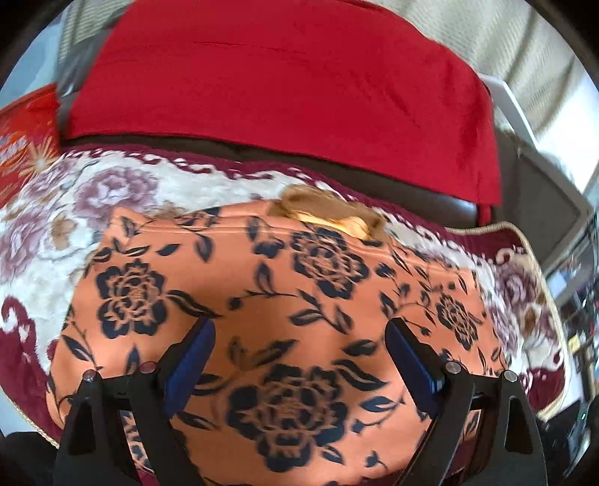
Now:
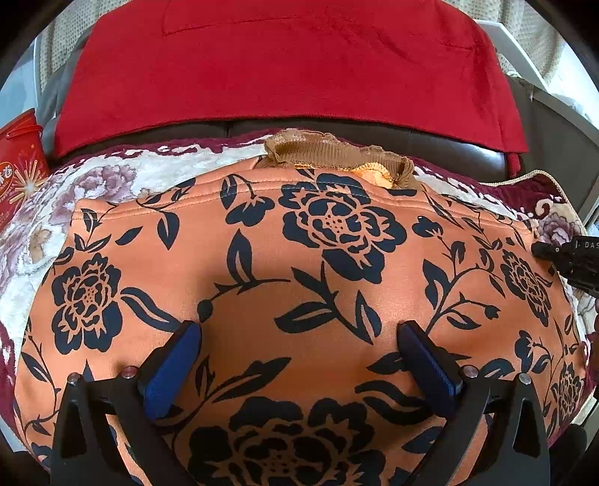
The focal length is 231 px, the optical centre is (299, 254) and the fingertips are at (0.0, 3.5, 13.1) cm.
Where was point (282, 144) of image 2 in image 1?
[292, 195]
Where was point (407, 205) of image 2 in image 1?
[373, 253]
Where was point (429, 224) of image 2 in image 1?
[387, 268]
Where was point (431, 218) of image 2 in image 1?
[389, 264]
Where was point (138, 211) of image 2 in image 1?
[176, 229]
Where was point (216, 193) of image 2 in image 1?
[241, 228]
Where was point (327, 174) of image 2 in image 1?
[321, 228]
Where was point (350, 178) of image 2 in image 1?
[336, 232]
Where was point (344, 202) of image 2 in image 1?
[331, 249]
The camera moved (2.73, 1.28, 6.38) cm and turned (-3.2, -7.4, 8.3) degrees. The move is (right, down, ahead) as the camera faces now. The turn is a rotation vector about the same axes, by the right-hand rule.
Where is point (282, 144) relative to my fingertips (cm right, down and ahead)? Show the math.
Same point in image 1: (292, 195)
Lens distortion: too large to triangulate
Estimated depth ≈ 17.0 cm
Right of the camera ≈ -1.4 cm
Down from the camera ≈ -8.9 cm
From the fingertips = (right, down, depth) − fingertips = (-1.4, -8.9, 17.0) − (0.0, 3.5, 13.1) = (-1.4, -12.4, 3.9) cm
Would closing now pinch that exact spot? no
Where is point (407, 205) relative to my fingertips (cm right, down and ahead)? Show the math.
Same point in image 1: (373, 253)
Lens distortion: too large to triangulate
Estimated depth ≈ 14.8 cm
Right of the camera ≈ 7.7 cm
Down from the camera ≈ -3.5 cm
From the fingertips = (right, down, depth) − fingertips = (7.7, -3.5, 14.8) − (0.0, 3.5, 13.1) = (7.7, -7.0, 1.7) cm
Would closing now pinch that exact spot? no
